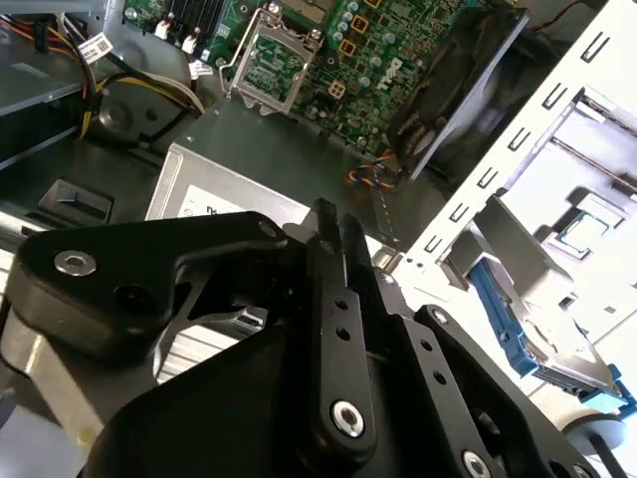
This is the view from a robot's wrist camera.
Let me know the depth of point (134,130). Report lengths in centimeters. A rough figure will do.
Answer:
Point (134,130) lies at roughly 35 cm from the camera.
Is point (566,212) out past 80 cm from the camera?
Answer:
No.
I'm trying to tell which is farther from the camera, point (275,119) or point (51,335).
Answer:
Of point (275,119) and point (51,335), the camera is farther from point (275,119).
